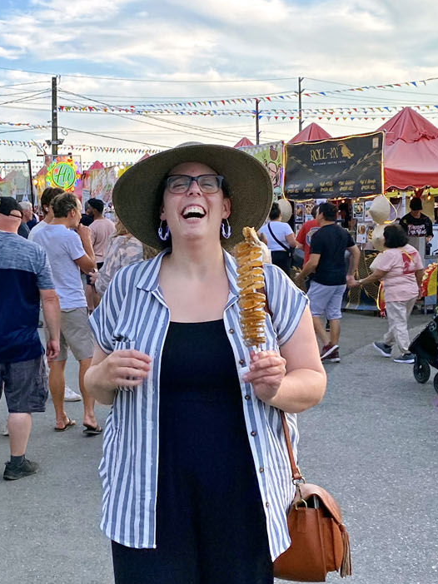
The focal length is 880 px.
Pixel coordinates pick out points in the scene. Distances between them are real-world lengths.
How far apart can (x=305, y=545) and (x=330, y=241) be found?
7705 mm

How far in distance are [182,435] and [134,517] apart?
0.24 meters

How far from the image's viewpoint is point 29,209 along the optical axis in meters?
24.2

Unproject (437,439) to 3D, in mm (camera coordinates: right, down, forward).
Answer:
(1686, 1148, 6810)

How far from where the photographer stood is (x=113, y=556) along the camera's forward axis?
2337 mm

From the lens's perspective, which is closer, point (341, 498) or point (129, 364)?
point (129, 364)

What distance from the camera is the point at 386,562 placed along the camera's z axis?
4357 mm

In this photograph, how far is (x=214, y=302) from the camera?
231 centimetres

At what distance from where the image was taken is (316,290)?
32.7 ft

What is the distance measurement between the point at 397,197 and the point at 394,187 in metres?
1.64

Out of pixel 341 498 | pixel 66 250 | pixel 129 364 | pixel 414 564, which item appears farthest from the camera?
pixel 66 250

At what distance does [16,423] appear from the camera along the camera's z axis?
579 centimetres

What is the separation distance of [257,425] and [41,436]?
5068 millimetres

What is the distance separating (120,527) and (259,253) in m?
0.79

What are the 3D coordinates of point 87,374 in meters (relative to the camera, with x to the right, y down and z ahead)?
(-0.35, 0.22, 2.32)

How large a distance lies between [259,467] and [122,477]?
360 mm

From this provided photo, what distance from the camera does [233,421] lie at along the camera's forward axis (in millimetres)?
2259

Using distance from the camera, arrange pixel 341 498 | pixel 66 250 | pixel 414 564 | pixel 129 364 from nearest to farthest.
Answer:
pixel 129 364 → pixel 414 564 → pixel 341 498 → pixel 66 250

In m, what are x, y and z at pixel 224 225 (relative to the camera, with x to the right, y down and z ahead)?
(0.01, -0.19, 2.54)

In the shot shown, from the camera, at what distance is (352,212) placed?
1888 centimetres

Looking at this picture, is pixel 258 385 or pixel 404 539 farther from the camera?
pixel 404 539

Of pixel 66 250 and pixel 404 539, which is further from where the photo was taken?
pixel 66 250

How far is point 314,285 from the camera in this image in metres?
10.0
